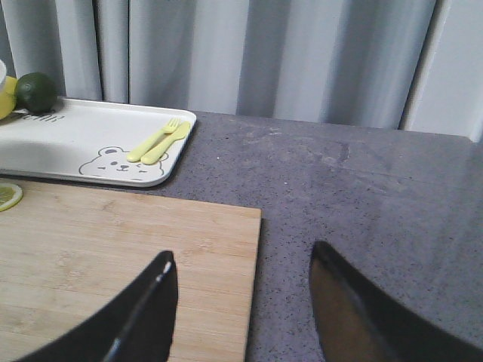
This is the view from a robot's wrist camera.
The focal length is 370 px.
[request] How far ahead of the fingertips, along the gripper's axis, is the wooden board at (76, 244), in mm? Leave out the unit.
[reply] 217
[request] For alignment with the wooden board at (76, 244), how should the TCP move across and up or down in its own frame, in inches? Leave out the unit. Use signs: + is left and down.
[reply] 6.4, 4.8
